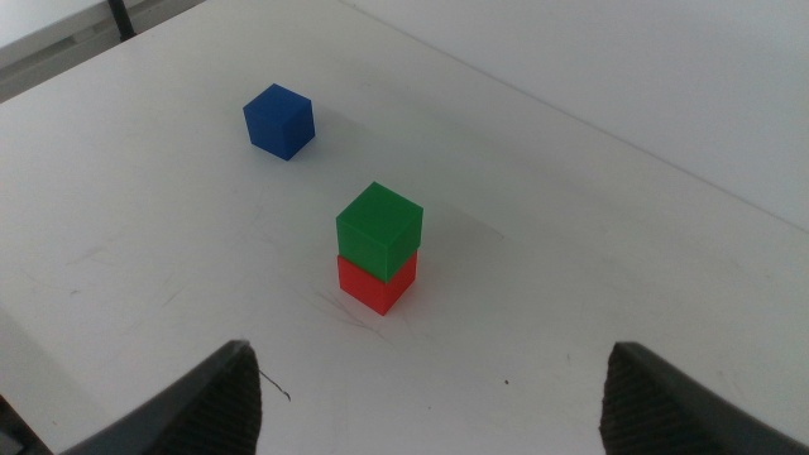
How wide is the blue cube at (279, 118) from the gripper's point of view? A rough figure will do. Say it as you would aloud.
Eight centimetres

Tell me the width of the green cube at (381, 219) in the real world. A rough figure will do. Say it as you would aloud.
Seven centimetres

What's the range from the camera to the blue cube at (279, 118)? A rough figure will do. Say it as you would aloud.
Fifty-nine centimetres

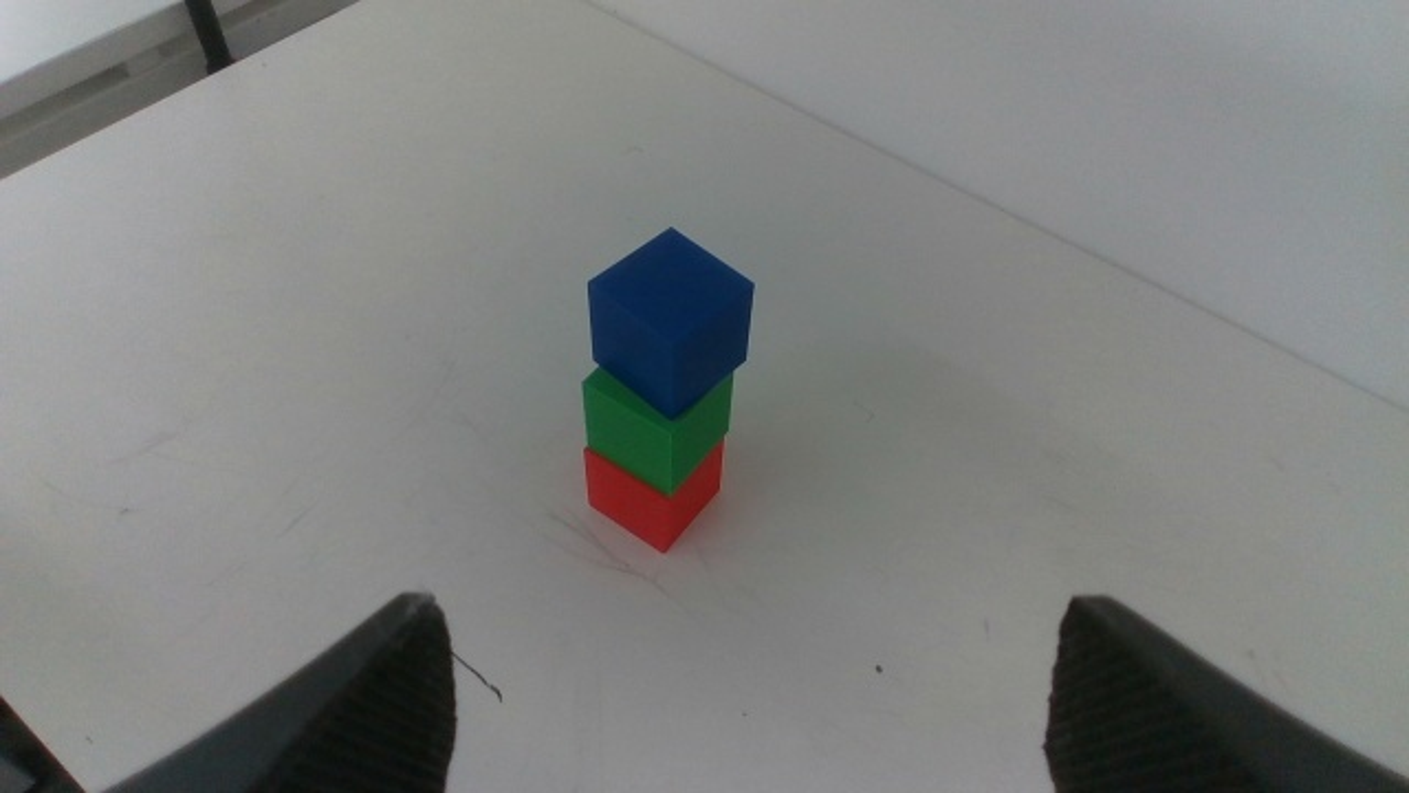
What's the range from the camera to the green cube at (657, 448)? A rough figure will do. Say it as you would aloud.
Forty-five centimetres

